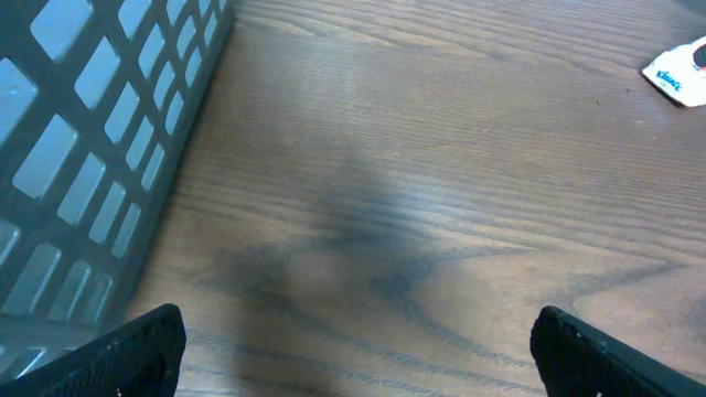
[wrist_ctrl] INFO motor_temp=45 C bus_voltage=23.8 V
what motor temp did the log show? The log shows a motor temp of 45 C.
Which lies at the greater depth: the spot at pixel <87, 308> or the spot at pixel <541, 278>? the spot at pixel <541, 278>
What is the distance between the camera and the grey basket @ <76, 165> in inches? 5.4 in
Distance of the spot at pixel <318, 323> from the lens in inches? 8.2 in
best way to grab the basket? Pinch its rim or slotted wall gently.
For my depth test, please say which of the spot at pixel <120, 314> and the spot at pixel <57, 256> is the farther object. the spot at pixel <120, 314>
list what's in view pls A grey slotted basket, a mostly white packet with blue lettering, a brown wood-grain surface and two black gripper tips.
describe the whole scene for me A brown wood-grain surface fills most of the view, with part of a grey plastic basket with slotted sides on the left. A small, mostly white packet with blue lettering is cut off at the right edge. Two black gripper tips show at the bottom corners.
